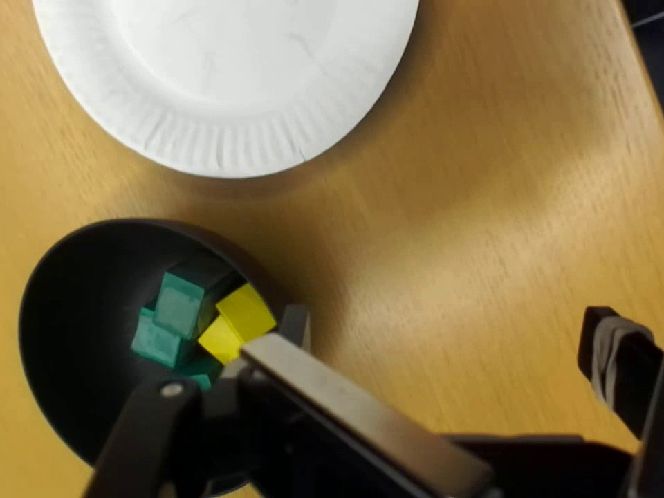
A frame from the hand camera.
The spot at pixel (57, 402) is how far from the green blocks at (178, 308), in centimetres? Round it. About 10 cm
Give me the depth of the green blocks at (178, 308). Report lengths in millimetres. About 300 mm
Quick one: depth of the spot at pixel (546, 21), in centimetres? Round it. About 26 cm
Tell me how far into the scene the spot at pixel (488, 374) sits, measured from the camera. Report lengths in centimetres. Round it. About 31 cm
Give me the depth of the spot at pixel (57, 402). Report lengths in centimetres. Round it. About 32 cm
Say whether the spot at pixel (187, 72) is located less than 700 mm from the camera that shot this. Yep
